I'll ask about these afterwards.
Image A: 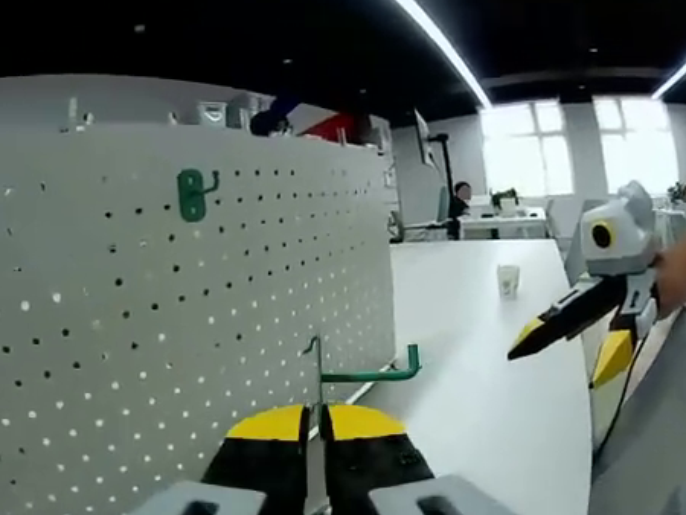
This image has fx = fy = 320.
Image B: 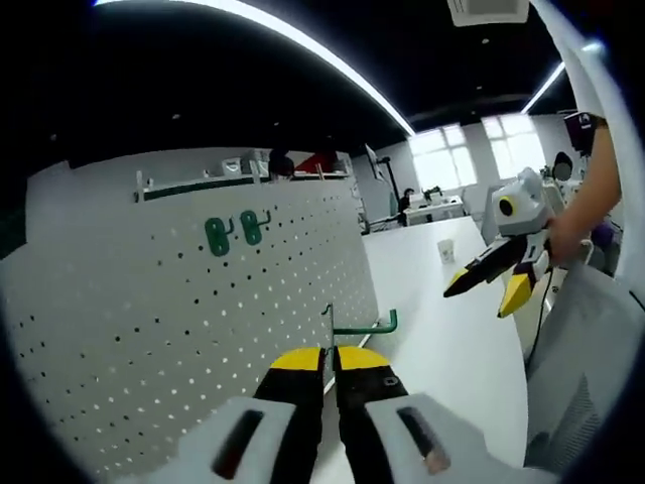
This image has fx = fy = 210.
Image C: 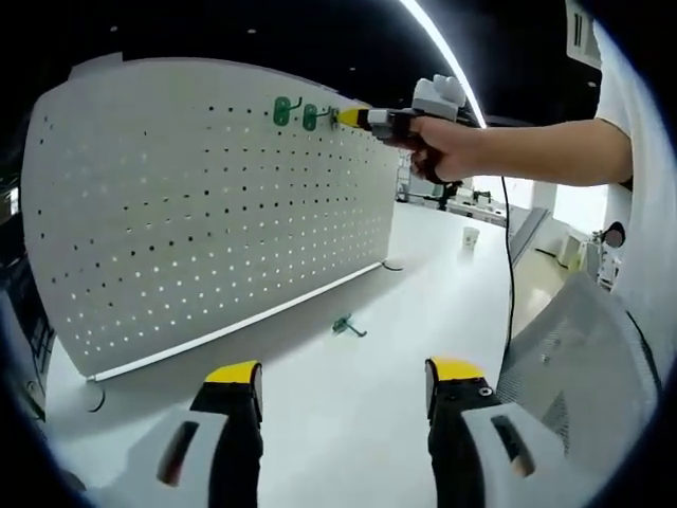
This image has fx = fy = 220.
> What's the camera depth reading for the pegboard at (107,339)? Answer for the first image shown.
Approximately 187 mm.
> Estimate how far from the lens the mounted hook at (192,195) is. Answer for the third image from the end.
Maybe 248 mm.
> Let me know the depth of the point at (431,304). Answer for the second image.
528 mm.
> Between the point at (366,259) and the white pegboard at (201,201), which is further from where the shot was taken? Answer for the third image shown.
The point at (366,259) is deeper.
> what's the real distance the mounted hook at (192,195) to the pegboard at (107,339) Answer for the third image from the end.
It's about 138 mm.
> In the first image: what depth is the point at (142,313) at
212 mm or so.
